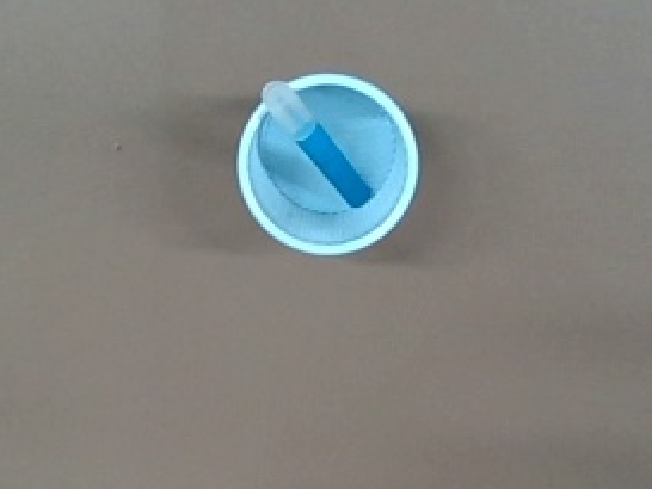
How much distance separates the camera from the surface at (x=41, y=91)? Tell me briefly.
Looking through the camera, the surface at (x=41, y=91) is about 55.6cm away.
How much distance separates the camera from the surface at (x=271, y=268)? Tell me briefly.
Looking through the camera, the surface at (x=271, y=268) is about 57.7cm away.
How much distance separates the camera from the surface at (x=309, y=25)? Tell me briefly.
Looking through the camera, the surface at (x=309, y=25) is about 54.9cm away.
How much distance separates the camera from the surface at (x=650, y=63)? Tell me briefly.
Looking through the camera, the surface at (x=650, y=63) is about 55.3cm away.
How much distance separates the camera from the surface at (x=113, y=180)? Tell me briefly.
Looking through the camera, the surface at (x=113, y=180) is about 56.6cm away.
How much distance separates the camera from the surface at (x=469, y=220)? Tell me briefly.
Looking through the camera, the surface at (x=469, y=220) is about 57.1cm away.
